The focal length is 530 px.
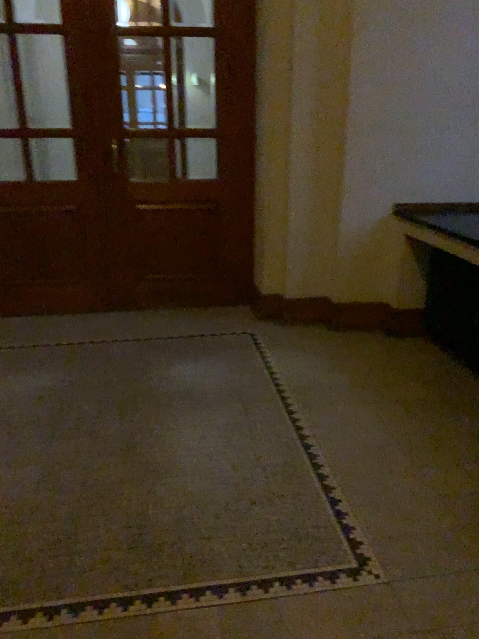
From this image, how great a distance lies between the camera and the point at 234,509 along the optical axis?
220cm

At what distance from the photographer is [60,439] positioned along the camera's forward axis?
269 centimetres

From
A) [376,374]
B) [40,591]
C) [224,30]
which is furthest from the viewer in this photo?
[224,30]

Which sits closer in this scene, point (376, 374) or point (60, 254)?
point (376, 374)

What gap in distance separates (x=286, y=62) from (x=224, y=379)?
219cm

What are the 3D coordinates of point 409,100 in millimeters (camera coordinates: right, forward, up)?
(1143, 3572, 1423)

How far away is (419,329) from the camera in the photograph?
3.95 metres

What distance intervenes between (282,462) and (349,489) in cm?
34

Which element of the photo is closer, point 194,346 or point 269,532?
point 269,532

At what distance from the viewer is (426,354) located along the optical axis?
12.0 feet

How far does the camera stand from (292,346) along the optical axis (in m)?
3.80

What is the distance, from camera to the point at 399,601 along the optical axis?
1781 millimetres

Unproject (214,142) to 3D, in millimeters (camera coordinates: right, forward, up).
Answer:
(-189, 4215, 1344)

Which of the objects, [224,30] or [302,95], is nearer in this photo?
[302,95]

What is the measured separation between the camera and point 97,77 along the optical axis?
154 inches

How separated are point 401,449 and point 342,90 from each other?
2379 millimetres

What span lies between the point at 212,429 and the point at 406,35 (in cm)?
277

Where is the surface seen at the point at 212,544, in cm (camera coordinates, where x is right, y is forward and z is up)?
(-10, 202, -88)

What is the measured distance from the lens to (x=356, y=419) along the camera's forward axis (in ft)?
9.41

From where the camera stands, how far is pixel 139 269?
14.6ft

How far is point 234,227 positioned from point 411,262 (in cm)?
146

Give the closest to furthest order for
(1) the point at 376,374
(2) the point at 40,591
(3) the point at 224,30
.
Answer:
1. (2) the point at 40,591
2. (1) the point at 376,374
3. (3) the point at 224,30

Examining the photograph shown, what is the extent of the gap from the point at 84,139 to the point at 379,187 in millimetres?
2214
